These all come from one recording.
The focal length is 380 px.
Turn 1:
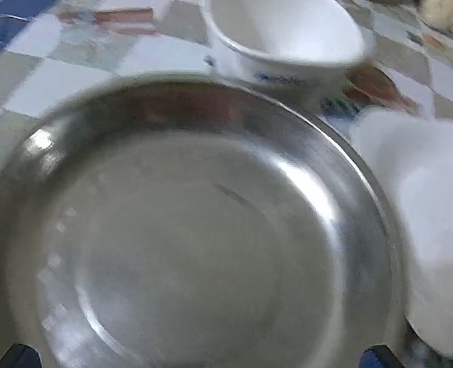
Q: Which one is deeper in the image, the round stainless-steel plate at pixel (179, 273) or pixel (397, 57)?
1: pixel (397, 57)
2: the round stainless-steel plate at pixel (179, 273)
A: 1
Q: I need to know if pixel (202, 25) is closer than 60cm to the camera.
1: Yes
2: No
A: 1
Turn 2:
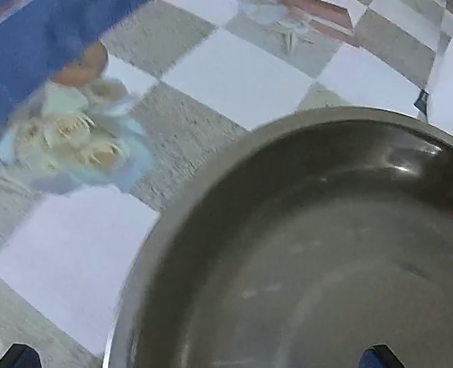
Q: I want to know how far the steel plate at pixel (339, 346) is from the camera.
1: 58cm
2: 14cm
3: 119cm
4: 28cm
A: 2
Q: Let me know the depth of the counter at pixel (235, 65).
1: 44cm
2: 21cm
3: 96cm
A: 2
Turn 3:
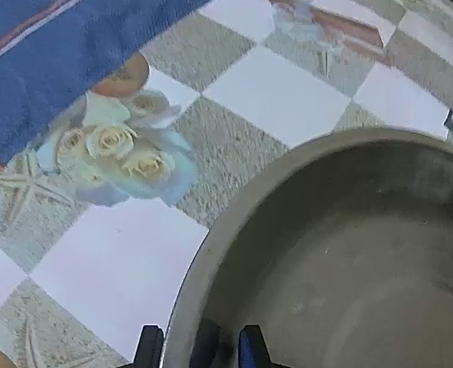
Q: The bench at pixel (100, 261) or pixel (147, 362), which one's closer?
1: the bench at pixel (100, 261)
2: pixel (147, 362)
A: 2
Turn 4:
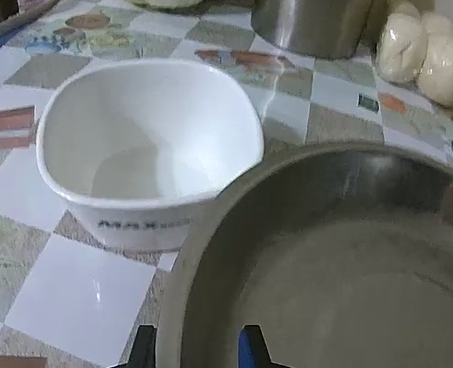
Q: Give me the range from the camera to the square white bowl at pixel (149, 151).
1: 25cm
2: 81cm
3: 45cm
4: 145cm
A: 1
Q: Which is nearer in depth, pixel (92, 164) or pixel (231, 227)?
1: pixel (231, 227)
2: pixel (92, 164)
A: 1
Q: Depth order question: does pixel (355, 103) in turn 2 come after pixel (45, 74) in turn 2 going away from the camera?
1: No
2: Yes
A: 2
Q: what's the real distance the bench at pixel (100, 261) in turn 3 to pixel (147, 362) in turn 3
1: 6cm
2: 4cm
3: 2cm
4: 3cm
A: 1
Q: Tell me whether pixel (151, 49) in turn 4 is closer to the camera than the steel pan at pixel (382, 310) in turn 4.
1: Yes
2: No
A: 2
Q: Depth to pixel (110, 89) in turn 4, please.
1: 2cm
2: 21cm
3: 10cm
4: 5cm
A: 2
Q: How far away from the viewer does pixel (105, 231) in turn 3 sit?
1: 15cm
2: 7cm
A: 1
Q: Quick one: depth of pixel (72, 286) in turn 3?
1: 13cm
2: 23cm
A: 1
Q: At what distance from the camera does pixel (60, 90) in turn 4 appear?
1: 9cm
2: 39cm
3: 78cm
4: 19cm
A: 4
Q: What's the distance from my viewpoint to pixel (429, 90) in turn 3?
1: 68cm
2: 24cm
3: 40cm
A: 2
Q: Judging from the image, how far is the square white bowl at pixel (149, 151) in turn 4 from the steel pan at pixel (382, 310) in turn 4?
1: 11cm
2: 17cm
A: 2
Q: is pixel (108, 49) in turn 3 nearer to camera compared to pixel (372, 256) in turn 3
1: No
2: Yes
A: 1
